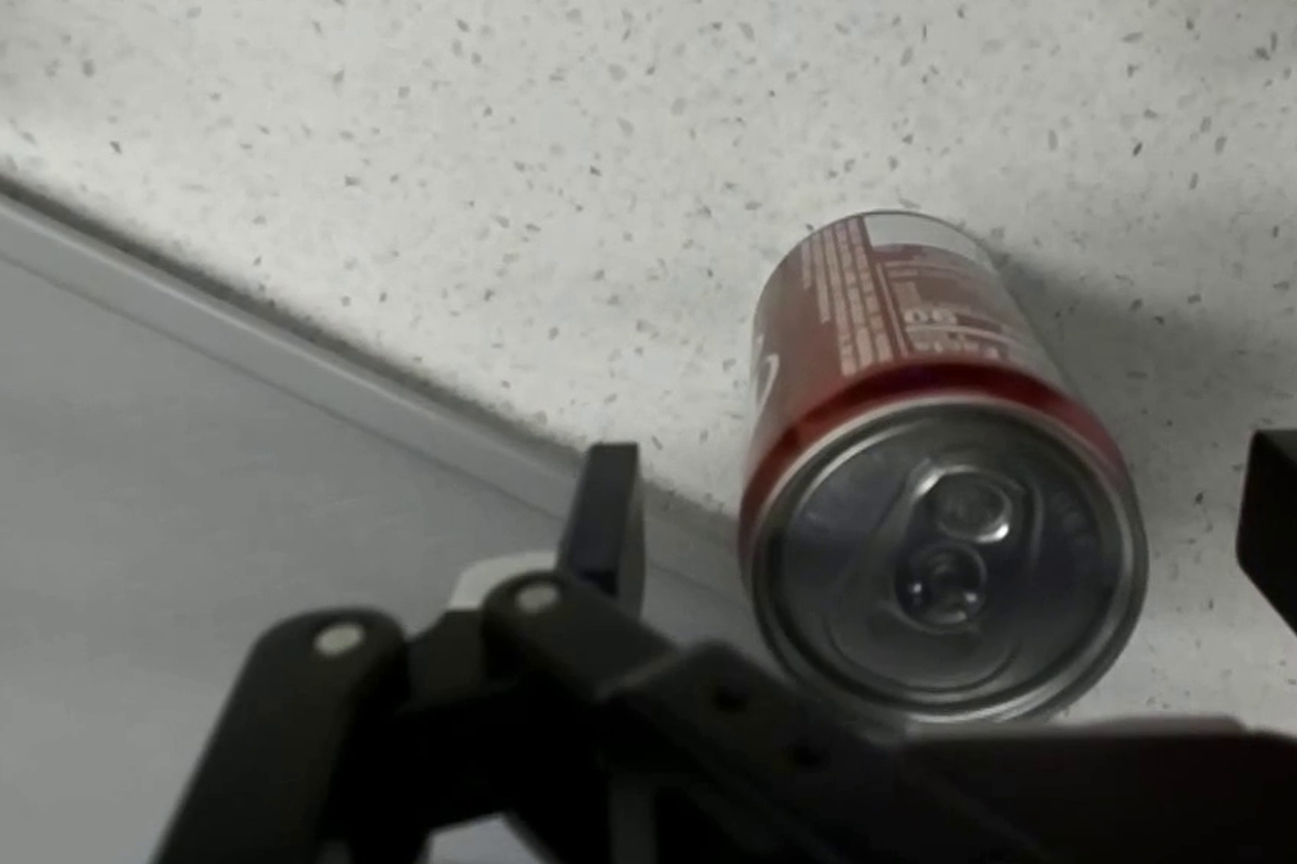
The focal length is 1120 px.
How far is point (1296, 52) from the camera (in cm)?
22.4
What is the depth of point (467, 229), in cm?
24.4
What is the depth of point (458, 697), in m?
0.112
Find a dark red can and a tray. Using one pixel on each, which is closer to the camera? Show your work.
Dark red can: pixel (922, 382), depth ~ 14.0 cm
Tray: pixel (48, 428), depth ~ 26.2 cm
Depths: 14.0 < 26.2
Answer: dark red can
